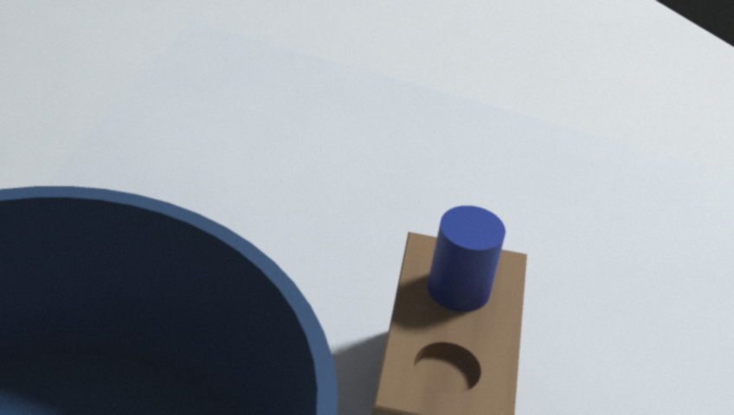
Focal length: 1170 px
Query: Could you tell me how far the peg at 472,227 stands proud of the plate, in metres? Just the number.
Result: 0.022
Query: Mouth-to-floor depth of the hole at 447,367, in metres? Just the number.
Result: 0.005
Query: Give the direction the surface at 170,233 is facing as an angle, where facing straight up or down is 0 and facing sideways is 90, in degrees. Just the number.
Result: 88
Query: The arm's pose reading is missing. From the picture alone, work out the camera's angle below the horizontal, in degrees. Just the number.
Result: 41
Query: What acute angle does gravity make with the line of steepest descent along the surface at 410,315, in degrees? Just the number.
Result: 90
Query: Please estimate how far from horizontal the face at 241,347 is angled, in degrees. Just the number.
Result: 86
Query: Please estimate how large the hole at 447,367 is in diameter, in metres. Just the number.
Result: 0.016
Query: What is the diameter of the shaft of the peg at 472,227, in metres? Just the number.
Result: 0.016
